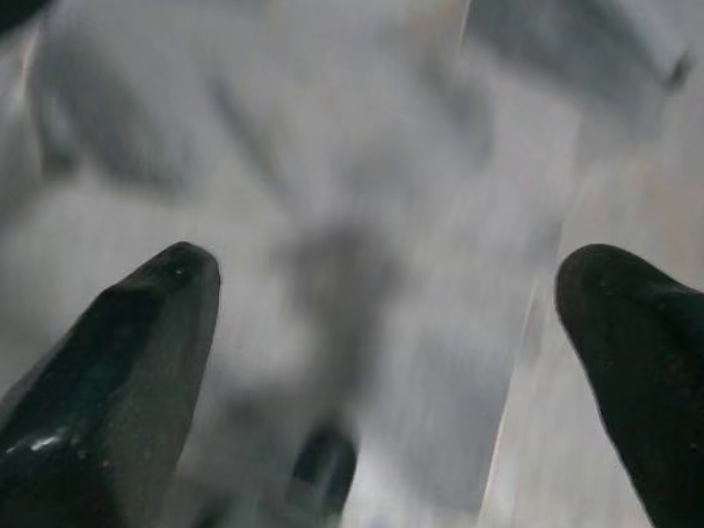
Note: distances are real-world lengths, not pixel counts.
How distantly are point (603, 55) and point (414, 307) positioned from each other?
51.4 centimetres

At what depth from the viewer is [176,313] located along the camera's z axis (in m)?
0.078

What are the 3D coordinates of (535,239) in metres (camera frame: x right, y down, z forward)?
(0.252, -0.035, 0.728)

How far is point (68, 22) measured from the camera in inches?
31.75

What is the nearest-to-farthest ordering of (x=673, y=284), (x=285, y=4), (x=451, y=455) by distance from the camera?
(x=673, y=284), (x=451, y=455), (x=285, y=4)

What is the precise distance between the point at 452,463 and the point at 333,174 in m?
0.405

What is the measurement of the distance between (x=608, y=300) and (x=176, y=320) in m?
0.066

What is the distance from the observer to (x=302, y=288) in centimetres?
69.6

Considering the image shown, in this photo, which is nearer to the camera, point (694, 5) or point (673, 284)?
point (673, 284)

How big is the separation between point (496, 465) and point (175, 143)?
60.9 centimetres

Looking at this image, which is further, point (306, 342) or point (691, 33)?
point (691, 33)

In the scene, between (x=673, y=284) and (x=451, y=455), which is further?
(x=451, y=455)

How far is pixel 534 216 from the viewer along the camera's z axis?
2.415 ft

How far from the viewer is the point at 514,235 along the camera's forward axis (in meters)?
0.727

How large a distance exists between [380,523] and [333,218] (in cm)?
38.1

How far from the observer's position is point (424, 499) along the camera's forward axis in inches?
25.76

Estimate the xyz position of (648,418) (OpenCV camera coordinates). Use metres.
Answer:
(0.042, 0.022, 0.075)

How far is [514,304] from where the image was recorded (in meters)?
0.705

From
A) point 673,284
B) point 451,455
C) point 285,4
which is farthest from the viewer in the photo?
point 285,4

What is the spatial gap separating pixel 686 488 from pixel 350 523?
2.082ft

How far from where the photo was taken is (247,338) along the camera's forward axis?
0.679 m

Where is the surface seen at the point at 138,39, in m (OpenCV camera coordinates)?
(-0.331, -0.347, 0.801)

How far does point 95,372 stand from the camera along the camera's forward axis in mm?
62
